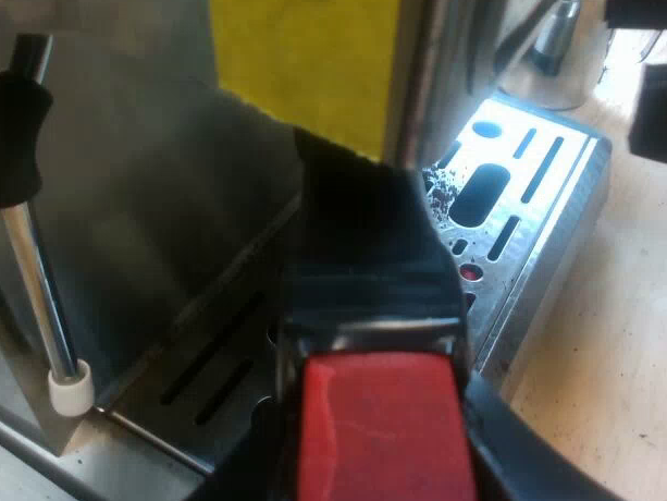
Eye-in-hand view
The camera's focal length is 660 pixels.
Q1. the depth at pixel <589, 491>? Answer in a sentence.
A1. The distance from the camera to pixel <589, 491> is 0.074 meters.

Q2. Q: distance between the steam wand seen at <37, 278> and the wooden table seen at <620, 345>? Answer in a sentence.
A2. The Euclidean distance from the steam wand seen at <37, 278> to the wooden table seen at <620, 345> measures 0.301 meters.

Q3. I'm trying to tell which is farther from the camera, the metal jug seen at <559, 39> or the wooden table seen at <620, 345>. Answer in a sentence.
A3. Between the metal jug seen at <559, 39> and the wooden table seen at <620, 345>, the object deeper in the scene is the metal jug.

